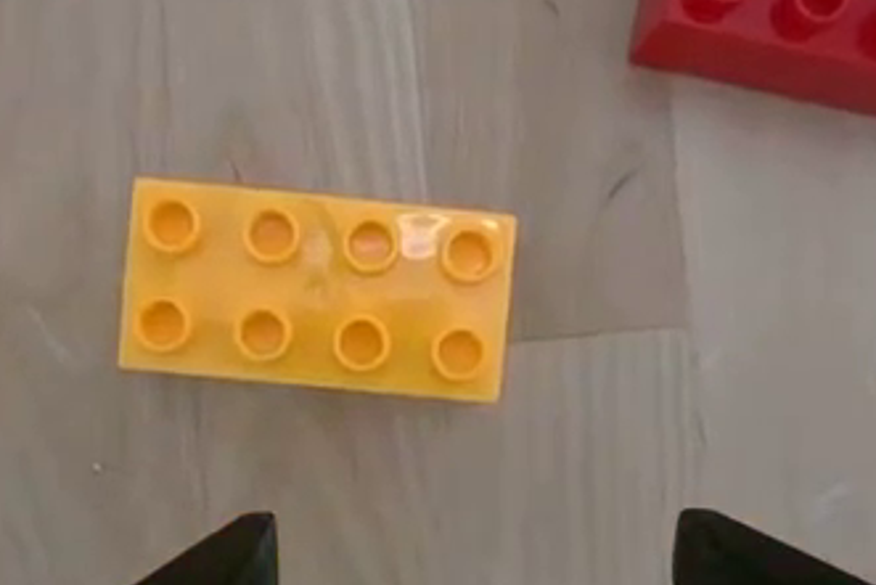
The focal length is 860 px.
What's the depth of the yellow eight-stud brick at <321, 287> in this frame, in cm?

The yellow eight-stud brick at <321, 287> is at a depth of 13.8 centimeters.

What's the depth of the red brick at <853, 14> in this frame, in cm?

The red brick at <853, 14> is at a depth of 14.3 centimeters.

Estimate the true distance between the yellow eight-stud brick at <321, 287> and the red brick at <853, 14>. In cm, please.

The 3D distance between the yellow eight-stud brick at <321, 287> and the red brick at <853, 14> comes to 10.1 centimeters.

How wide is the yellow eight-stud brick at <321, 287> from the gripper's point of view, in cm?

The yellow eight-stud brick at <321, 287> is approximately 3.0 centimeters in width.

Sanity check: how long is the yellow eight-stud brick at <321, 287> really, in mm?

Along its longest axis, the yellow eight-stud brick at <321, 287> measures 62 millimeters.

